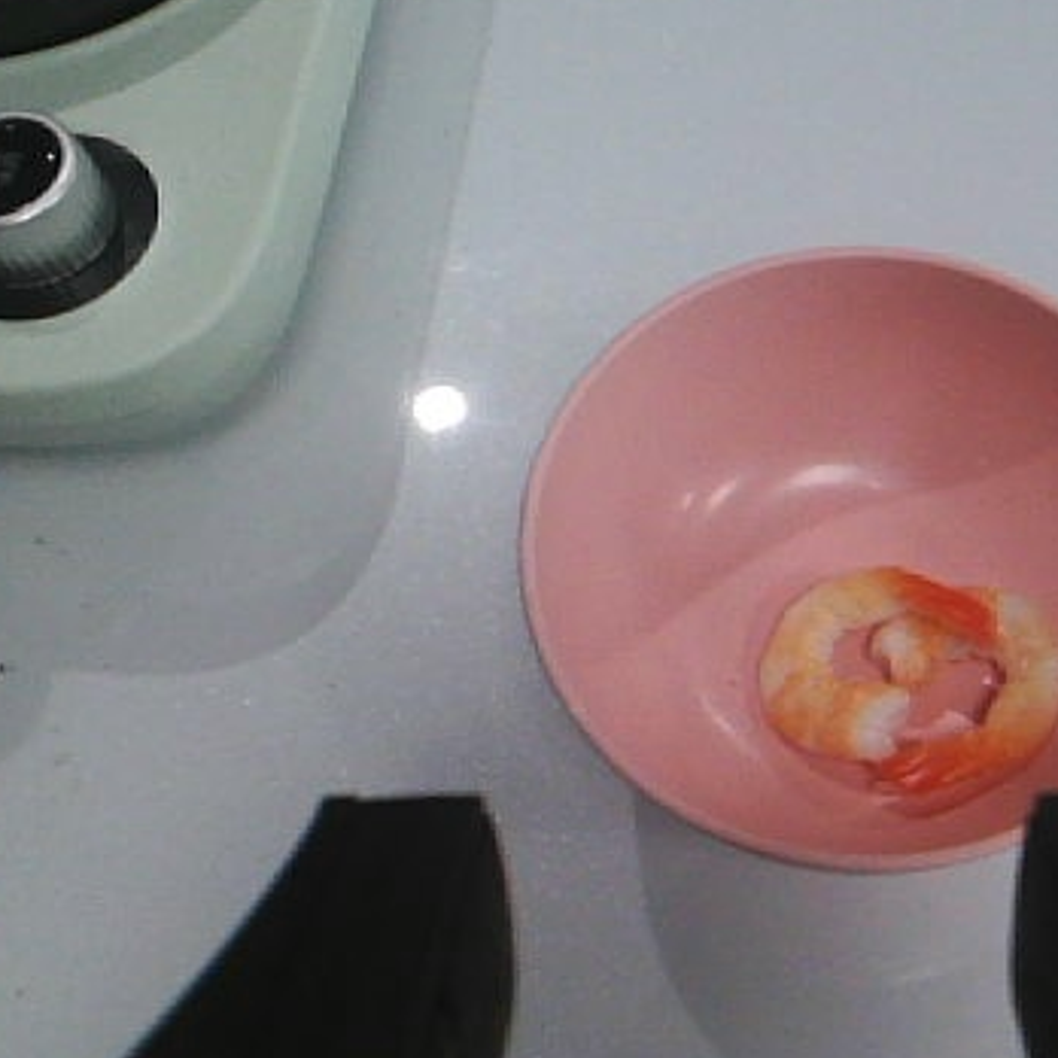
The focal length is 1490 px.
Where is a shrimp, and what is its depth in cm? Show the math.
Location: (828, 712)
Endpoints: (790, 741), (929, 580)
Size in pixels = √((929 - 790)² + (741 - 580)²) = 213 px
Physical size ≈ 4.7 cm
Distance = focal length × physical size / size in pixels = 1490 × 4.7 / 213 = 32.9 cm
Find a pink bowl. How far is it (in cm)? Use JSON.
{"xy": [819, 414], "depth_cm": 34.2}
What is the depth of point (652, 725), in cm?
30.7
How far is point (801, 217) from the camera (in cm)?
40.4
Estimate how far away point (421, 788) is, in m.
0.332
